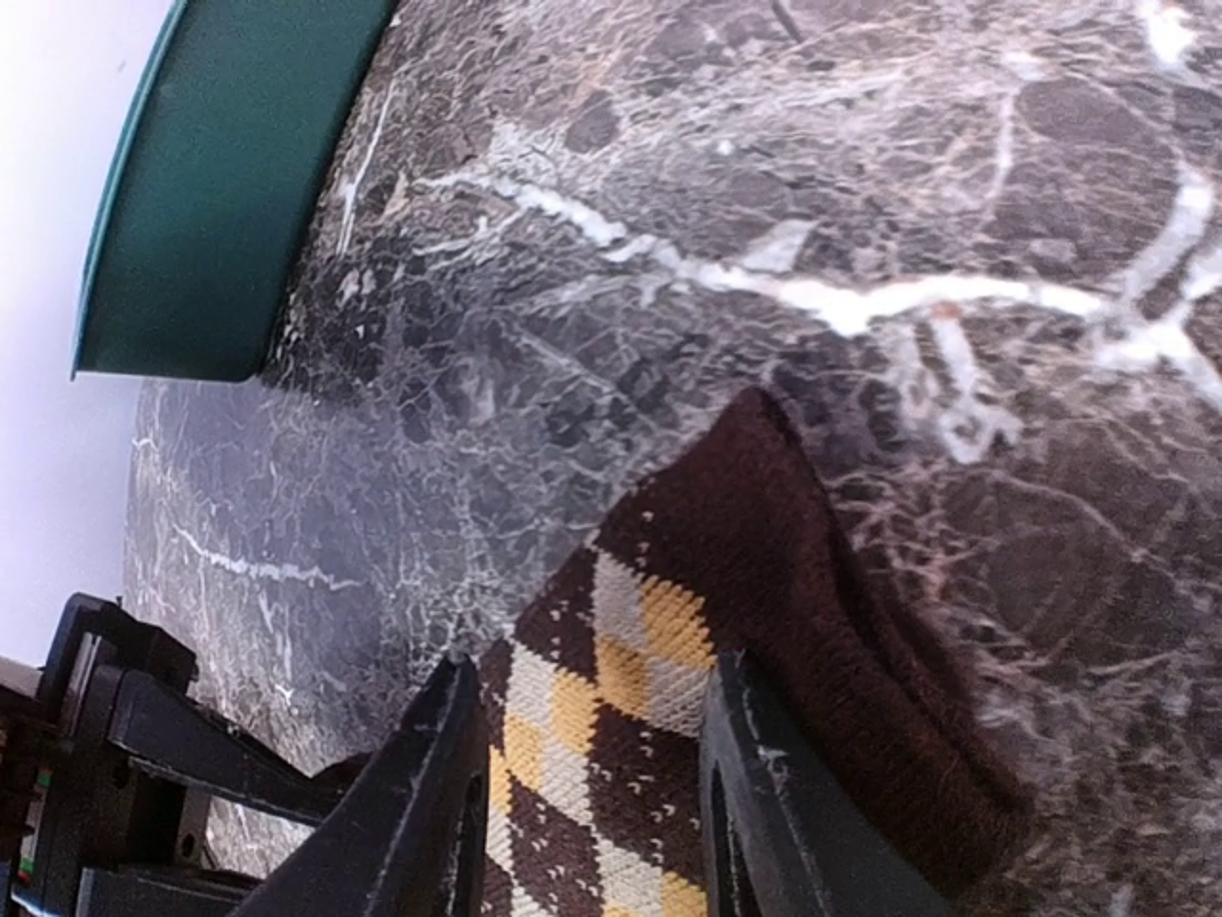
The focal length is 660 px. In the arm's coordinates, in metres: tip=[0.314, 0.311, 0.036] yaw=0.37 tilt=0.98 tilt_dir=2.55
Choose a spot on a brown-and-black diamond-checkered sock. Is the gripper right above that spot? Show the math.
Brown-and-black diamond-checkered sock: at (722, 554)
Spot straight below the gripper: (677, 674)
Gap right in the picture ≈ 0.006 m
Gap up in the picture ≈ 0.018 m
Picture right, in the arm's axes = (cos(yaw), sin(yaw)) = (cos(0.37), sin(0.37)) = (0.932, 0.362)
Picture up, in the arm's axes = (-sin(yaw), cos(yaw)) = (-0.362, 0.932)
Move = gap right · picture right + gap up · picture up = 0.006 · (0.932, 0.362) + 0.018 · (-0.362, 0.932) = (-0.001, 0.019) m
Target = tip + move = (0.314, 0.311) + (-0.001, 0.019) = (0.313, 0.330) m
Distance to move = √((-0.001)² + 0.019²) = 0.019 m
Lined up (within 0.02 m)? 0.019 < 0.02, so yes
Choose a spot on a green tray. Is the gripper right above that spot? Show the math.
Green tray: at (252, 81)
Spot straight below the gripper: (677, 674)
Gap right in the picture ≈ -0.153 m
Gap up in the picture ≈ 0.186 m
Picture right, in the arm's axes = (cos(yaw), sin(yaw)) = (cos(0.37), sin(0.37)) = (0.932, 0.362)
Picture up, in the arm's axes = (-sin(yaw), cos(yaw)) = (-0.362, 0.932)
Move = gap right · picture right + gap up · picture up = -0.153 · (0.932, 0.362) + 0.186 · (-0.362, 0.932) = (-0.210, 0.118) m
Target = tip + move = (0.314, 0.311) + (-0.210, 0.118) = (0.104, 0.429) m
Distance to move = √((-0.210)² + 0.118²) = 0.241 m
Lined up (within 0.02 m)? 0.241 ≥ 0.02, so no
